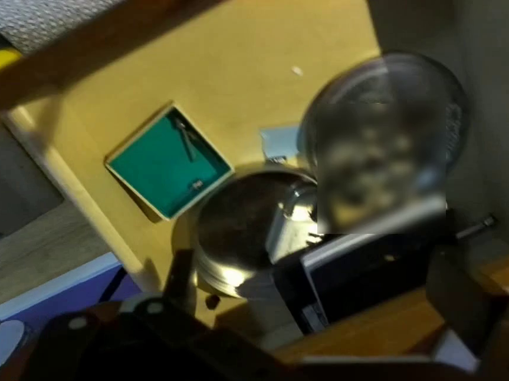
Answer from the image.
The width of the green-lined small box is 7.5 cm.
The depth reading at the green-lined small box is 34.7 cm.
